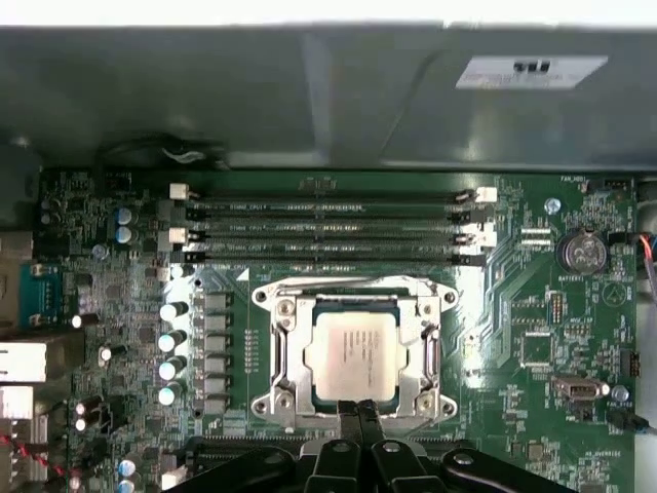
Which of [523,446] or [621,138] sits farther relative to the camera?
[523,446]

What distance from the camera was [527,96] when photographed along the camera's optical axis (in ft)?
0.362

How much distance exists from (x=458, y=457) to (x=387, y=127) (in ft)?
0.345

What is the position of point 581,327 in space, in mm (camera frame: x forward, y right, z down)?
(204, 129, 38)

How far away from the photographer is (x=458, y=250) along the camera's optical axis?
200 mm

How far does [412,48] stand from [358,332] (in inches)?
5.37

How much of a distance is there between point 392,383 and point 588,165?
14.2 centimetres

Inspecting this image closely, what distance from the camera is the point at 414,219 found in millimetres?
201

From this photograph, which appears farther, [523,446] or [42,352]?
[523,446]

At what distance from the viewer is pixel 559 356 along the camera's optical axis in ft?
0.670

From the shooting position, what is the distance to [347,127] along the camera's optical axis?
143 mm

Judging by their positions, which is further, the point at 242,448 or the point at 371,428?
the point at 242,448

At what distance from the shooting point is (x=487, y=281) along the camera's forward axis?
0.669 ft

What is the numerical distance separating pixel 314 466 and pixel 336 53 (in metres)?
0.096

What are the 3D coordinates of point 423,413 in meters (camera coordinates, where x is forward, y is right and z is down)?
(0.199, 0.047, 0.079)

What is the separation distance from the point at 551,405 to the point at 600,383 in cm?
2.5

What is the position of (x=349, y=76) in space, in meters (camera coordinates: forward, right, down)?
(0.102, 0.006, -0.044)

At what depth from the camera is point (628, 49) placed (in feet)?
0.278

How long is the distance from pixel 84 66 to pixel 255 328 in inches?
5.35

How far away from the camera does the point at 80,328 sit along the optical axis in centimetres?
20.3

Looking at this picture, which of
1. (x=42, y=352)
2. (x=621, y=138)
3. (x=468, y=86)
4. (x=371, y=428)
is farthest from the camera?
(x=42, y=352)

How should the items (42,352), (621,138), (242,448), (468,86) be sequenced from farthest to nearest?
1. (242,448)
2. (42,352)
3. (621,138)
4. (468,86)

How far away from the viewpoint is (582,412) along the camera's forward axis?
197 mm
